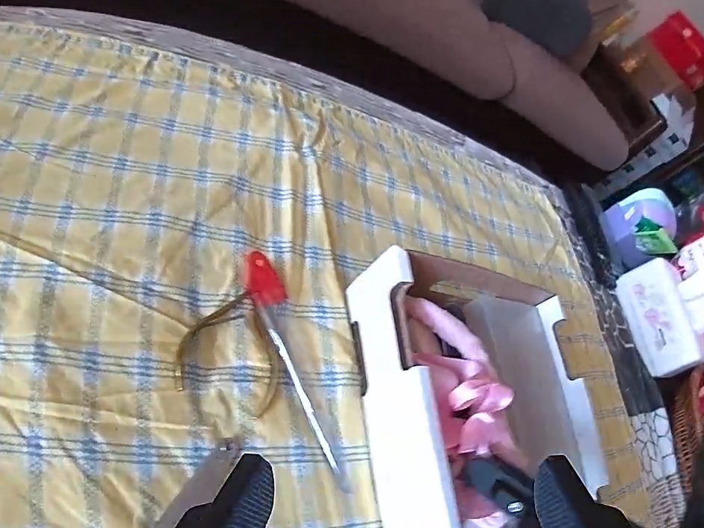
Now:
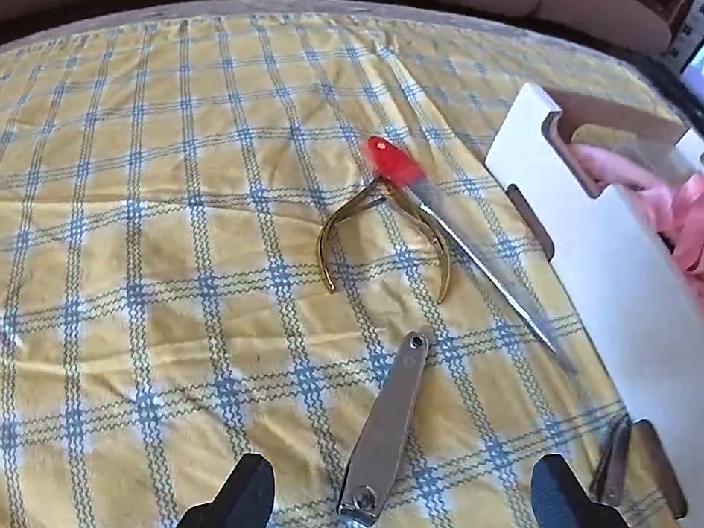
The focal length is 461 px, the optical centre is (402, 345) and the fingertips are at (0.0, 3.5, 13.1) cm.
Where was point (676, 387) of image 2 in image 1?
out of view
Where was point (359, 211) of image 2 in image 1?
[220, 321]
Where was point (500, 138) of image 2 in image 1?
[362, 279]
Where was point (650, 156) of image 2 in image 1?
[497, 319]
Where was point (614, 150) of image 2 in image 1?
[464, 309]
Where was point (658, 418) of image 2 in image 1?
out of view
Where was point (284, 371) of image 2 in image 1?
[131, 444]
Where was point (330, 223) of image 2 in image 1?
[195, 328]
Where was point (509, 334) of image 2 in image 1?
[302, 453]
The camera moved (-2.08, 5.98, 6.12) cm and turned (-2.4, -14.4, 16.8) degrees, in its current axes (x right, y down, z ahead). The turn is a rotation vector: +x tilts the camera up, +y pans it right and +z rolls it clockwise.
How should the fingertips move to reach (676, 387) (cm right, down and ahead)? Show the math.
In image 1: out of view, so can't triangulate
Depth ~ 16.8 cm
Right of the camera ~ 11.5 cm
Down from the camera ~ 1.8 cm
Offset = (right, down, depth) - fingertips = (11.5, 1.8, 16.8) - (0.0, 3.5, 13.1) = (11.5, -1.7, 3.7) cm
Between the fingers? no
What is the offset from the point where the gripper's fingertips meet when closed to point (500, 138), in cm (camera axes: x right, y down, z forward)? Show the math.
In image 1: (362, 279)
Lens distortion: too large to triangulate
Depth ~ 23.8 cm
Right of the camera ~ 5.6 cm
Down from the camera ~ -11.8 cm
Offset = (right, down, depth) - fingertips = (5.6, -11.8, 23.8) - (0.0, 3.5, 13.1) = (5.6, -15.3, 10.7) cm
Between the fingers? no
